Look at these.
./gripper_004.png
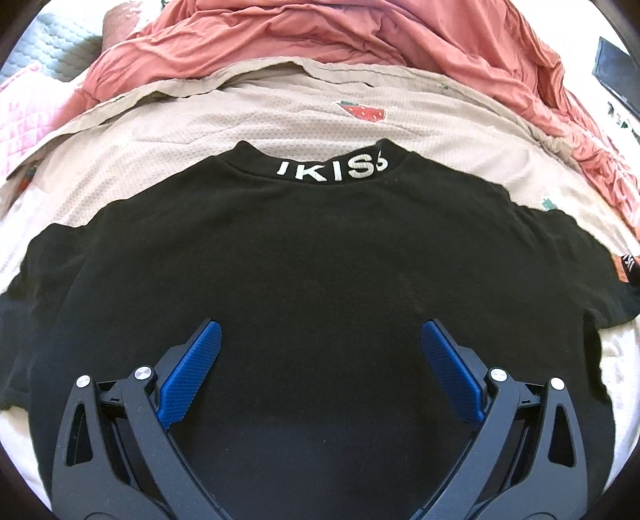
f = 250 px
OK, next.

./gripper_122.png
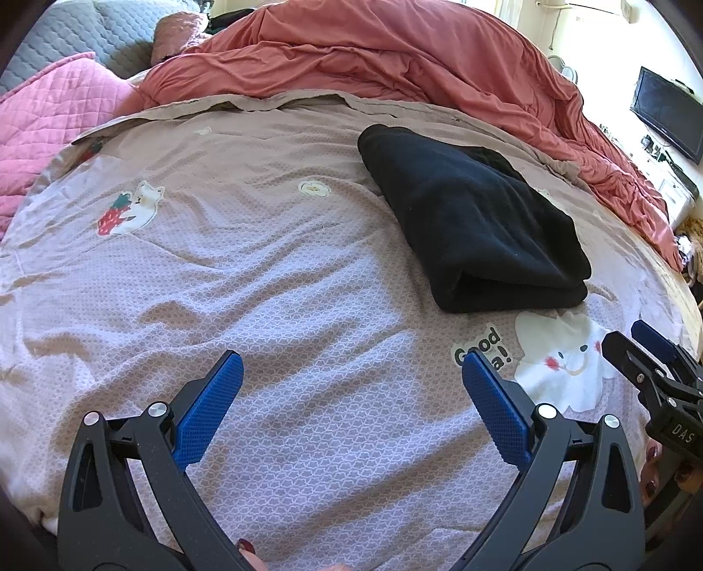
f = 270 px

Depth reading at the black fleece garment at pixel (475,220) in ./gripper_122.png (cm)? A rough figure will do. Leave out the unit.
17
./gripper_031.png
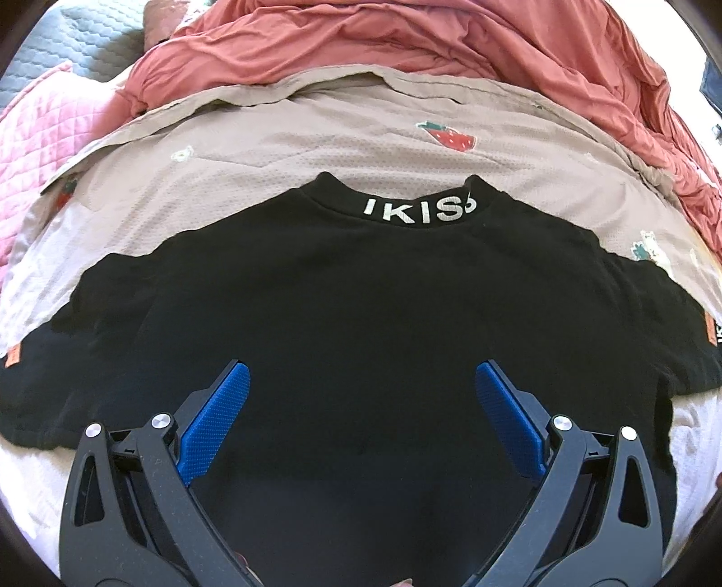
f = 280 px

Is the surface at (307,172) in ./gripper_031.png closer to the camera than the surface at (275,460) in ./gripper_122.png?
no
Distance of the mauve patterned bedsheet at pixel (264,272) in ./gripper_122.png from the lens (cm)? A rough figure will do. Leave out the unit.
18
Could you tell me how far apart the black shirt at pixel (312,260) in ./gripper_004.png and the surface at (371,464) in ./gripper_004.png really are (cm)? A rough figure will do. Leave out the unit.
11
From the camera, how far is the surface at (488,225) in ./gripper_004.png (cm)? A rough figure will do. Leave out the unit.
16
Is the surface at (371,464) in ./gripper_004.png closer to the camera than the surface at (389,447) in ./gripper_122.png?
yes
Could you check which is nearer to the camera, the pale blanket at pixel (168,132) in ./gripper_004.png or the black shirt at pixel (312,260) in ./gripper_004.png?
black shirt
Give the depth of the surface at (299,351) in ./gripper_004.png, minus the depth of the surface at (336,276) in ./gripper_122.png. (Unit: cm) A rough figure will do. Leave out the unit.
-8
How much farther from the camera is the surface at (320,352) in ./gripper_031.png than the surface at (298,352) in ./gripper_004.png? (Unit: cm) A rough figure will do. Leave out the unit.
4
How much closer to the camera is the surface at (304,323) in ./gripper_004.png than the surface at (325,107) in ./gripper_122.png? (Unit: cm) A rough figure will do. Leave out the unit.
35
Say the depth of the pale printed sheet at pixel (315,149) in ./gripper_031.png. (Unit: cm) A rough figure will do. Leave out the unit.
24
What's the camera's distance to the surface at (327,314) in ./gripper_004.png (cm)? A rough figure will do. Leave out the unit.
12
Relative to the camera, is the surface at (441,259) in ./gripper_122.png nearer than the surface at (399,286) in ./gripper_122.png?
yes
